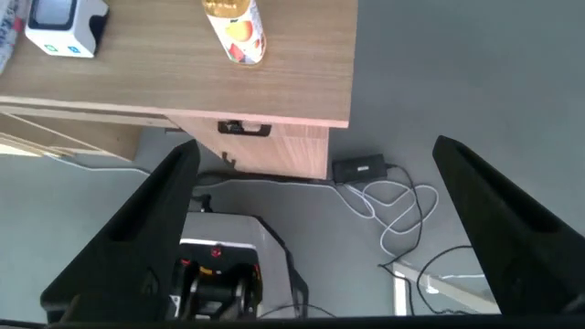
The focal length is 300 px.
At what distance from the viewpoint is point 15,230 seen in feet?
4.111

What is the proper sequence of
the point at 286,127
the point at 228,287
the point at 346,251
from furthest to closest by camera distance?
the point at 346,251 → the point at 228,287 → the point at 286,127

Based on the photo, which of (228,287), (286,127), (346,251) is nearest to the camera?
(286,127)

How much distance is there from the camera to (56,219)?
4.113ft

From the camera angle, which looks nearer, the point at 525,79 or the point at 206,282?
the point at 206,282

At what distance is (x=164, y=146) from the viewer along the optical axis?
1.287 m

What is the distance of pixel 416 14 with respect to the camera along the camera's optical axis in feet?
4.481

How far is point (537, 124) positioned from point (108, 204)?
1.802m

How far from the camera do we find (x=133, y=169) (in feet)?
4.188

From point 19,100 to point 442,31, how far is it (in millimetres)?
1497

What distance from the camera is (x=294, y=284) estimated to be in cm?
94.5

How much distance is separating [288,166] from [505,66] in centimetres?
107.4

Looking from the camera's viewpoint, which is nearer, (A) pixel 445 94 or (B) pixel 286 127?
(B) pixel 286 127

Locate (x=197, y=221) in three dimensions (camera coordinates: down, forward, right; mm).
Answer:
(184, 954, -301)

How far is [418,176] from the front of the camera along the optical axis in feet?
3.906

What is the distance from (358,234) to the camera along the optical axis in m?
1.154

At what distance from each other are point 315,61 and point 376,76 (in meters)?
0.886

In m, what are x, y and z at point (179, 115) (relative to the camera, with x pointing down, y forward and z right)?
(-0.088, 0.545, -0.205)

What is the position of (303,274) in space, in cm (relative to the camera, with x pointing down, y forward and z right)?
(41.9, 113.4, 4.3)

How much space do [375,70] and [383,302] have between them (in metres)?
0.942

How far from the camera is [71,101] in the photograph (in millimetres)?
532

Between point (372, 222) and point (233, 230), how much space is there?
1.782 ft

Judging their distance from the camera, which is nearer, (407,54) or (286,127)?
(286,127)
